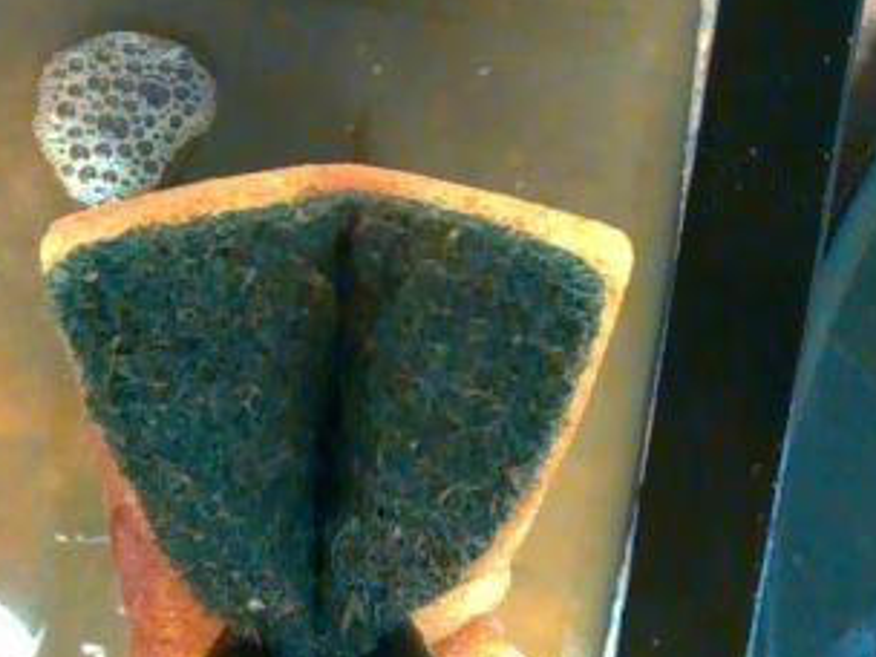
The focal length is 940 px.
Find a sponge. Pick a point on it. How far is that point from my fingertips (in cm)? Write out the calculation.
Where the fingertips would meet: pixel (306, 650), depth ≈ 9.5 cm
Sponge: pixel (338, 321), depth ≈ 8.8 cm
Ahead = object depth - fingertip depth = 8.8 - 9.5 = -0.7 cm
Right of the fingertips ≈ 0.3 cm
Down from the fingertips ≈ -3.3 cm
Straight-line distance = √(ahead² + right² + down²) = √((-0.7)² + 0.3² + (-3.3)²) = 3.4 cm
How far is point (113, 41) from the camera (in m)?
0.178
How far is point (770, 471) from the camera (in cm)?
16.8
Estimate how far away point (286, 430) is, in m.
0.086
